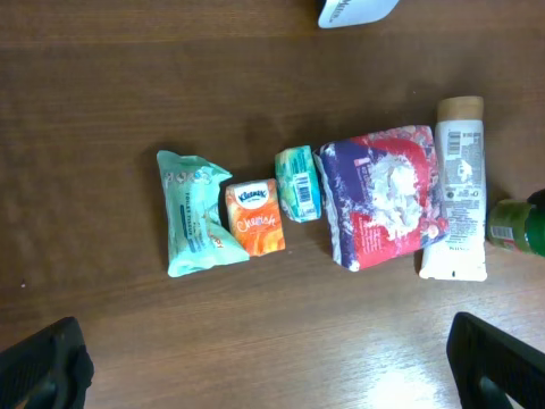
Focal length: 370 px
Q1. Drag the white tube horizontally toward the nearest side edge of the frame. Which of its sides is at the back, left or right?
A1. left

Q2. With sorted(objs, key=lambda o: -o.x), would the white tube appear after or before a detection at the image's centre column?
A2. before

